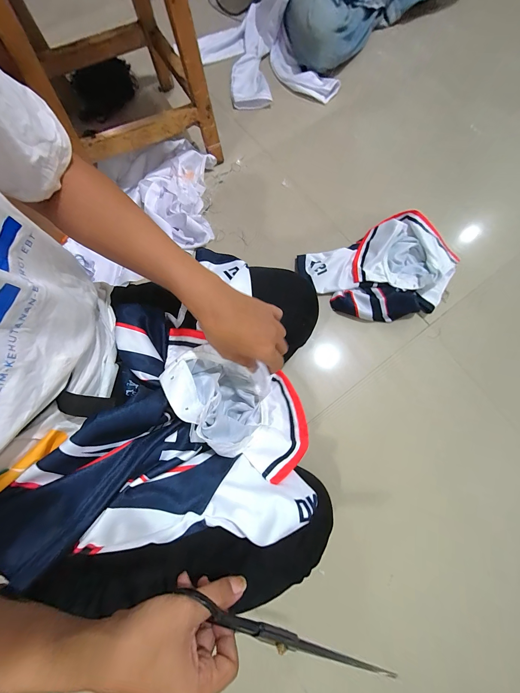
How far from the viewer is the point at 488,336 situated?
1.893 ft

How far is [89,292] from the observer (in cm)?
35.1

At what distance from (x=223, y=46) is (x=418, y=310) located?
981mm

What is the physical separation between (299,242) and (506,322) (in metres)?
0.48

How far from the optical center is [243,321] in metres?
0.32

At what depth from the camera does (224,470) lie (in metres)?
0.35

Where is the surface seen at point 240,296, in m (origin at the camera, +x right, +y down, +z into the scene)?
(-0.024, -0.062, 0.340)

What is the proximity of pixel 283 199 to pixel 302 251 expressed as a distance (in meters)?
0.16

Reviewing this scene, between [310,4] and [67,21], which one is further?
[67,21]

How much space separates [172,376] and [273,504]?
0.20m

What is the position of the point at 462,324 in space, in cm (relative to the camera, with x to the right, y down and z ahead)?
(43.7, -4.7, 58.4)

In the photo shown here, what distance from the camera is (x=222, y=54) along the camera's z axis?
32.53 inches

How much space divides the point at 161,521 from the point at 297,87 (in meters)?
1.05

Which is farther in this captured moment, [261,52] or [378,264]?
[261,52]

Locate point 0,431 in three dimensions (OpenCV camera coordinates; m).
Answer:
(-0.228, 0.075, 0.237)

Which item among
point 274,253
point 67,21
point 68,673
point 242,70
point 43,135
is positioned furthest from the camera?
point 67,21

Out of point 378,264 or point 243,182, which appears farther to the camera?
point 243,182

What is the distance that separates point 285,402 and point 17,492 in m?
0.35

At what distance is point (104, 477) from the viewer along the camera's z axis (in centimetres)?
28.7

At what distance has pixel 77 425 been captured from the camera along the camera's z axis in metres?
0.31

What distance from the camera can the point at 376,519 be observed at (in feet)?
1.60

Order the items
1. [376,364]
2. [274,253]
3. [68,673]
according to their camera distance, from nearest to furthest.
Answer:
[68,673] → [376,364] → [274,253]

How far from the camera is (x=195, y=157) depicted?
0.65 m
